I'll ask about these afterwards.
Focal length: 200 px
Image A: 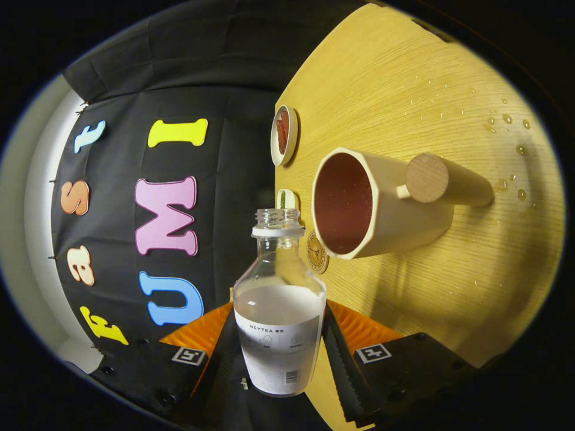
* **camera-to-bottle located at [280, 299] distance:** 9.2 centimeters
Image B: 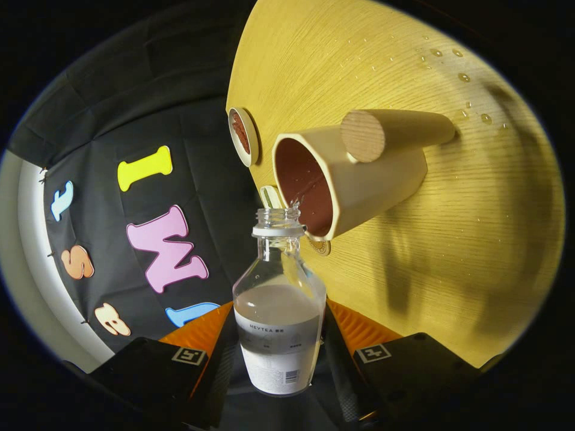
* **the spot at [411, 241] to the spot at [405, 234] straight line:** 1.1 centimeters
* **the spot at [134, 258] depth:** 63.8 centimeters
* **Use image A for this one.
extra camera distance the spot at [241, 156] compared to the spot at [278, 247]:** 69.9 centimeters
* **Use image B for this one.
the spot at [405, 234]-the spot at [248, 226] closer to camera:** the spot at [405, 234]
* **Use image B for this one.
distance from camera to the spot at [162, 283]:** 66.0 centimeters
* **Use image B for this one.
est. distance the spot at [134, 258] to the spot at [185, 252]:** 26.2 centimeters
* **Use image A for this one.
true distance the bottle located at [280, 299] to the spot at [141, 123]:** 108.7 centimeters
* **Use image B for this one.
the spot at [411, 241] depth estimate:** 17.1 centimeters
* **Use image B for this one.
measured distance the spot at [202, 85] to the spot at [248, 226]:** 87.0 centimeters
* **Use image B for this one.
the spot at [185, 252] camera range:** 71.0 centimeters
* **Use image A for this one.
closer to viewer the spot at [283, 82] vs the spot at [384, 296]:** the spot at [384, 296]
